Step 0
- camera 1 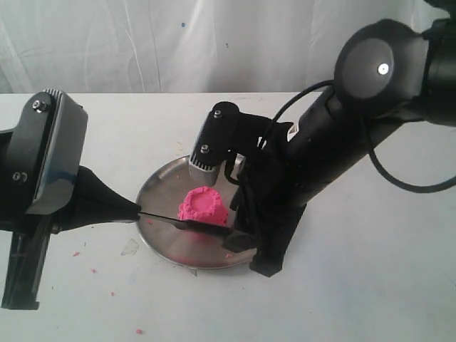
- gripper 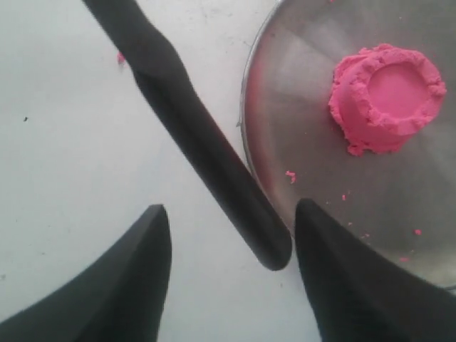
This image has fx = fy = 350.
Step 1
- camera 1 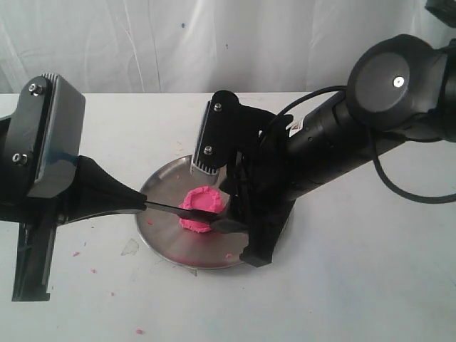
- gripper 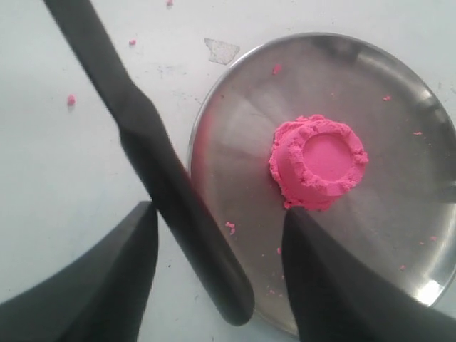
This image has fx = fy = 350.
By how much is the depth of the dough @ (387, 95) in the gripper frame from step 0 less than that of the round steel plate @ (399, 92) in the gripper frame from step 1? 7.5cm.
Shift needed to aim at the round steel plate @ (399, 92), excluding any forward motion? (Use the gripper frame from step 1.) Right 15.7cm, up 1.3cm.
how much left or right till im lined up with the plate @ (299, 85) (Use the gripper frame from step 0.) Right 5.8cm.
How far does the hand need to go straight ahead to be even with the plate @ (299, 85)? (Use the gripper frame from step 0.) 16.6cm.
